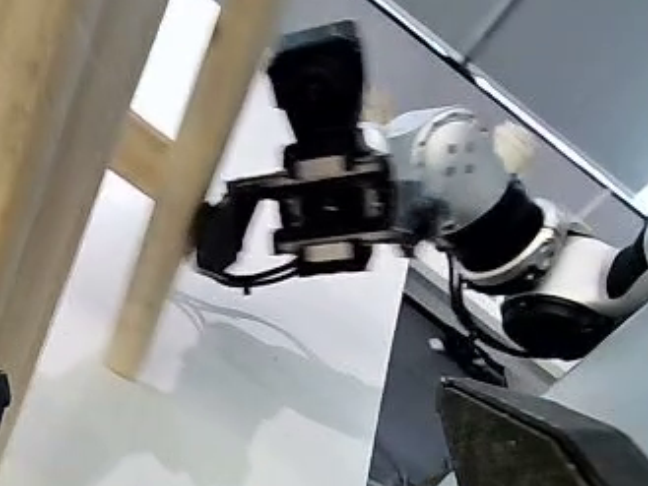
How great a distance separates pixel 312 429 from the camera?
0.373m

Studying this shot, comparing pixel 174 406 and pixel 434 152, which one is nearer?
pixel 174 406

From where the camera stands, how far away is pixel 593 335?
0.438 m

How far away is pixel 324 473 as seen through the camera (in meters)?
0.349

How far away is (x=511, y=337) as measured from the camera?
0.451 metres

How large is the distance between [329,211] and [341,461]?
0.517ft

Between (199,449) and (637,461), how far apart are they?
0.261 m

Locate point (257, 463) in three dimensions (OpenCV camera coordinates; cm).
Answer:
(-3.6, 12.2, 31.7)

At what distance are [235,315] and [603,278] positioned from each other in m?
0.250

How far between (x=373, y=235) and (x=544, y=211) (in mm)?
157

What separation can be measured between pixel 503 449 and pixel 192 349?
29.6cm

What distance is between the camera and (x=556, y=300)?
43.5 cm

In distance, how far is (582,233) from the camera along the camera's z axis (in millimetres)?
452

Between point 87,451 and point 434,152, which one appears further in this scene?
point 434,152

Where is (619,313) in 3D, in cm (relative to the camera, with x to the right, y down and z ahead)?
(19.4, 5.0, 42.9)

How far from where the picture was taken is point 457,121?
410 millimetres

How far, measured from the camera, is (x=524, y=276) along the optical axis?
439 millimetres

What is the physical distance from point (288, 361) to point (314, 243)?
109mm

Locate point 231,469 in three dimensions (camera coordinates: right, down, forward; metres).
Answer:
(-0.048, 0.120, 0.301)

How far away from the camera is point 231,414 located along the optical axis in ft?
1.096
